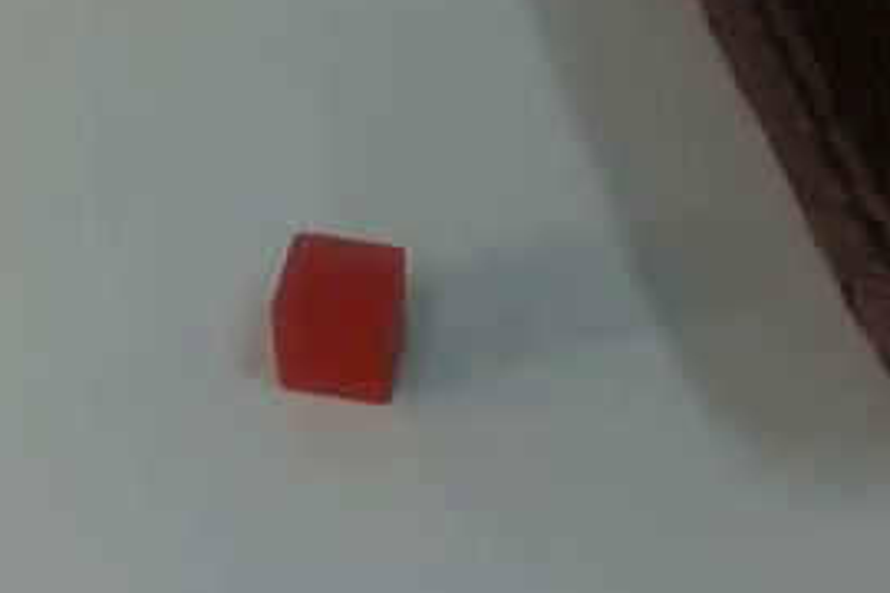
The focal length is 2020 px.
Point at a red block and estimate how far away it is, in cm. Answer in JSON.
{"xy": [344, 284], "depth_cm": 48.0}
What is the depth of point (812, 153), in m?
0.455
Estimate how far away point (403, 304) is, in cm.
49.5
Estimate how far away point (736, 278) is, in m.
0.520
